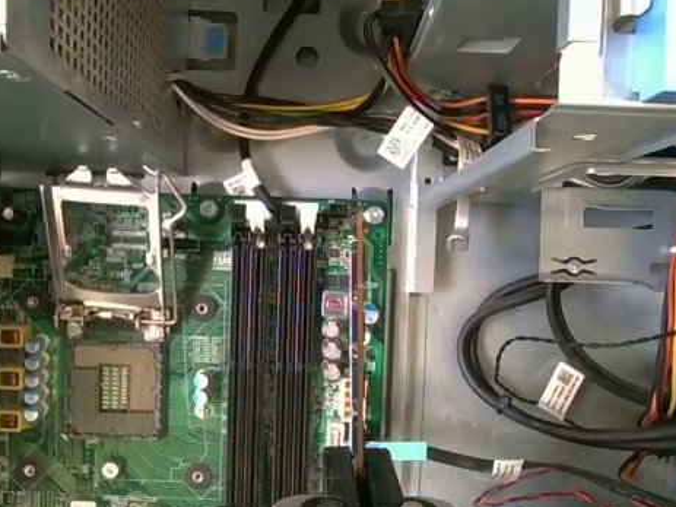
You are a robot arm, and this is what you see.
### Say the depth of the surface at (418, 310).
(A) 50.5 centimetres
(B) 14.5 centimetres
(C) 27.1 centimetres
C

### Estimate the camera's range to the surface at (520, 271).
(A) 18.6 centimetres
(B) 58.9 centimetres
(C) 27.3 centimetres
(D) 40.1 centimetres
C

### camera to the surface at (202, 47) distance pls
(A) 26.4 centimetres
(B) 17.6 centimetres
(C) 59.3 centimetres
(D) 39.6 centimetres
A

### Is the surface at (371, 3) less than 40 centimetres away from where the picture was taken?
(A) Yes
(B) No
A

### Distance of the surface at (156, 393) relative to the surface at (520, 271)?
(A) 10.8 centimetres
(B) 17.5 centimetres
B

### please estimate depth for the surface at (478, 399)
(A) 18.6 centimetres
(B) 27.2 centimetres
(C) 39.6 centimetres
(D) 12.8 centimetres
B

### Report the point-to-point distance between the surface at (202, 47) and the surface at (478, 399).
(A) 20.7 centimetres
(B) 44.0 centimetres
(C) 199.2 centimetres
(D) 93.6 centimetres
A

### How far into the scene is the surface at (156, 393), counting from the camera?
(A) 43.9 centimetres
(B) 24.8 centimetres
B

